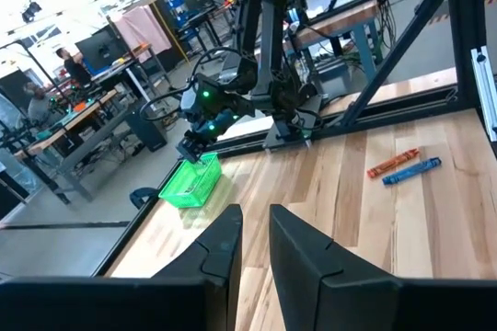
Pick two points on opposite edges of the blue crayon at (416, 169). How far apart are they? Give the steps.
Actual span ≈ 9.1 cm
Edges: (384, 182), (439, 160)
Apparent span = sqrt((439 - 384)^2 + (182 - 160)^2) = 59 px
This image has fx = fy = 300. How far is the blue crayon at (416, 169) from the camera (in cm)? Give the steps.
Depth = focal length * actual span / apparent span = 300 * 9.1 / 59 = 46.3 cm
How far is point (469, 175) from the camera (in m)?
0.43
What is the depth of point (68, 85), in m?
3.75
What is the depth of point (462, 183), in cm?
42.9
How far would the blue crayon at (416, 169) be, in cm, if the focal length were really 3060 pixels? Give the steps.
Depth = focal length * actual span / apparent span = 3060 * 9.1 / 59 = 472.0 cm
